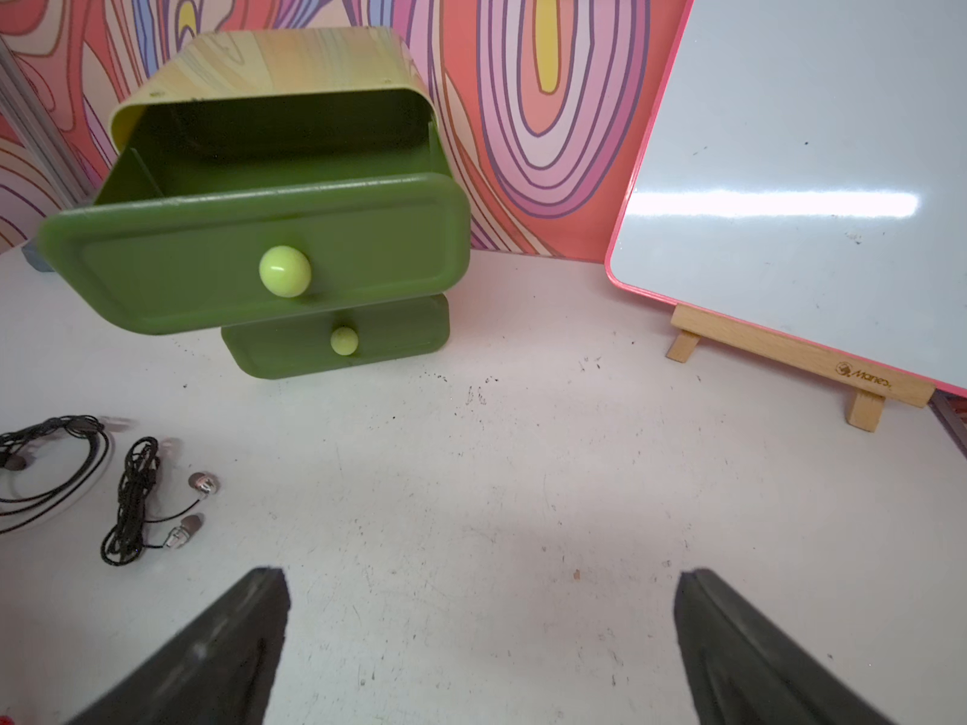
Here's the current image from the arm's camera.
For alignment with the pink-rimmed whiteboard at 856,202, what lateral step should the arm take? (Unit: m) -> Right: 0.297 m
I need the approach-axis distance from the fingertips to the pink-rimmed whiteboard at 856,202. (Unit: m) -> Around 0.288 m
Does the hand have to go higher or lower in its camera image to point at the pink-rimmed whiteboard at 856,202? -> Up
